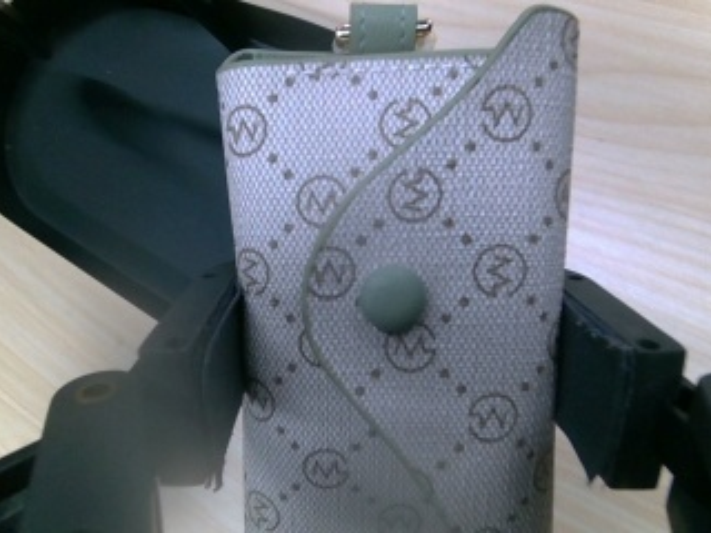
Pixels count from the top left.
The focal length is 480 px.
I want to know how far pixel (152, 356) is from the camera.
6.7 centimeters or so.

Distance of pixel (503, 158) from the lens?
Somewhere near 7.3 centimeters.

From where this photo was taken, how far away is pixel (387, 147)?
Depth: 7.5 centimeters.

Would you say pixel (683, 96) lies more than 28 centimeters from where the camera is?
no

